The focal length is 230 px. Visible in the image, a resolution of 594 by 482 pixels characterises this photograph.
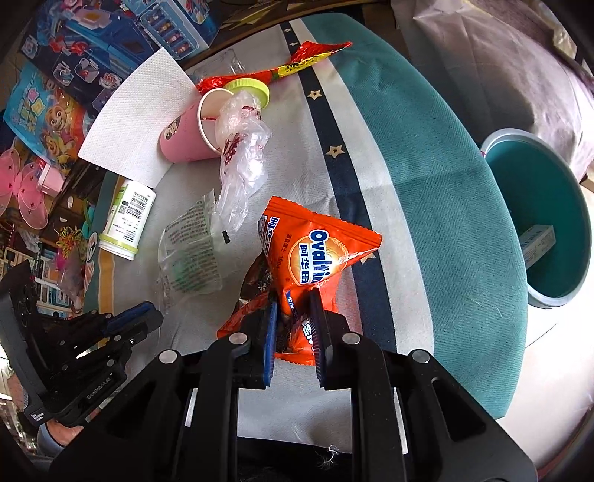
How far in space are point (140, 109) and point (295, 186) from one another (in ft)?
0.617

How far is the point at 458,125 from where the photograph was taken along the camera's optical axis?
152mm

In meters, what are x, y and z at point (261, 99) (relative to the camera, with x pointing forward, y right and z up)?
(0.213, -0.035, 0.151)

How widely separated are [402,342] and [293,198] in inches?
5.36

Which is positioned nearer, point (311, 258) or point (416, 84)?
point (311, 258)

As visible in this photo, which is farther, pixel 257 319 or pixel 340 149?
pixel 340 149

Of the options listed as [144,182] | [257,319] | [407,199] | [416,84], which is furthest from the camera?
[144,182]

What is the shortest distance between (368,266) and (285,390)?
0.353 ft

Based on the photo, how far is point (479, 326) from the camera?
109 millimetres

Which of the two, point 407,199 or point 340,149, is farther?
point 340,149

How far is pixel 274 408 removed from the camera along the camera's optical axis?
13.6cm

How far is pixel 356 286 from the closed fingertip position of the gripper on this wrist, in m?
0.045

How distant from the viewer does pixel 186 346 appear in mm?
174

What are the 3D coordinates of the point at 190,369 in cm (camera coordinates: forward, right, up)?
(6.6, -3.7, -4.7)

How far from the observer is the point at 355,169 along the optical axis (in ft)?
0.563

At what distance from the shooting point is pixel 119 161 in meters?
0.186

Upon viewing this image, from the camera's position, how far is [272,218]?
0.122m

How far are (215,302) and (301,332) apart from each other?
9.8 cm

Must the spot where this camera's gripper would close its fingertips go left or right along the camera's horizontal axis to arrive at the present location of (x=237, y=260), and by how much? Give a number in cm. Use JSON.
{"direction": "left", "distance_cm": 4.8}

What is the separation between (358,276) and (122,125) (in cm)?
26.5

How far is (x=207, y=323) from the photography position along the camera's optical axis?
0.574 ft

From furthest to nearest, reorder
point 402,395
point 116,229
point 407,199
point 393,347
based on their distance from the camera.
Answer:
1. point 116,229
2. point 407,199
3. point 393,347
4. point 402,395

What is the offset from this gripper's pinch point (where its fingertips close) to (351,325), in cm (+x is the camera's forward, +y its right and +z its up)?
(1.1, 3.7, -2.1)

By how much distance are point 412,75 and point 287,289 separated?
0.264 meters

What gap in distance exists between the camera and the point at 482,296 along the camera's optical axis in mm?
114

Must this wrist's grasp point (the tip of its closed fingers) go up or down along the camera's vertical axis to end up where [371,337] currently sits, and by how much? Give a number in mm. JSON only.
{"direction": "down", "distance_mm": 28}

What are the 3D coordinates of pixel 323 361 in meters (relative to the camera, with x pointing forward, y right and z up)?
(0.071, 0.010, -0.043)
